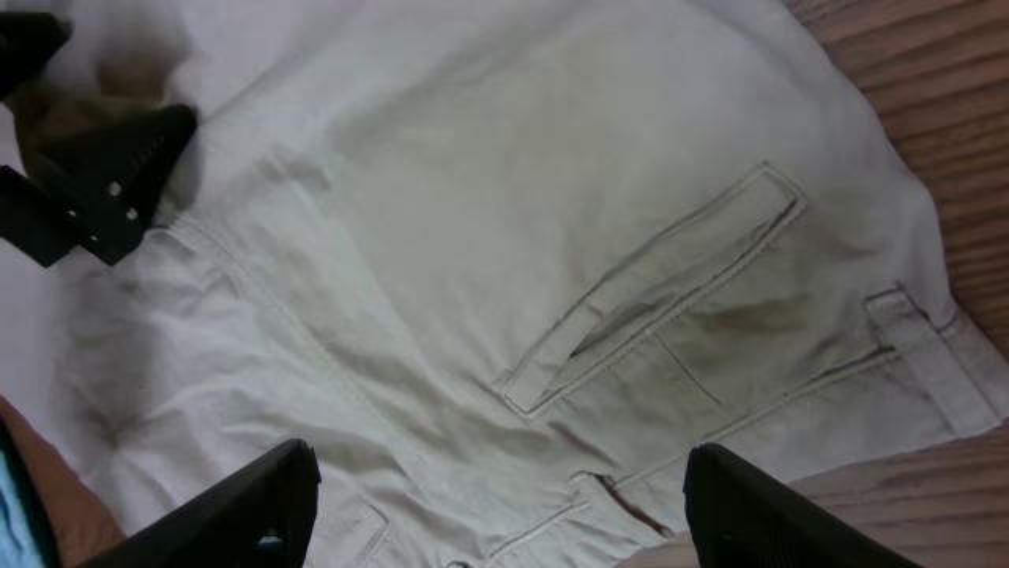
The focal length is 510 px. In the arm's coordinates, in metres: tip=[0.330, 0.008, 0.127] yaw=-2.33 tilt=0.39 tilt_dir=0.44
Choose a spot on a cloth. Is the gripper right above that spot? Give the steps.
Cloth: at (538, 254)
Going straight down, the gripper lands at: (620, 271)
Error right in the image ≈ -0.037 m
Error up in the image ≈ 0.005 m
Image right, in the arm's axes = (cos(yaw), sin(yaw)) = (cos(-2.33), sin(-2.33)) = (-0.688, -0.725)
Image up, in the arm's axes = (-sin(yaw), cos(yaw)) = (0.725, -0.688)
Move = error right * image right + error up * image up = -0.037 * (-0.688, -0.725) + 0.005 * (0.725, -0.688) = (0.029, 0.023) m
Target = tip + move = (0.330, 0.008) + (0.029, 0.023) = (0.359, 0.031) m
Length of the move = sqrt(0.029^2 + 0.023^2) = 0.037 m
Lined up (within 0.02 m)? 0.037 >= 0.02, so no
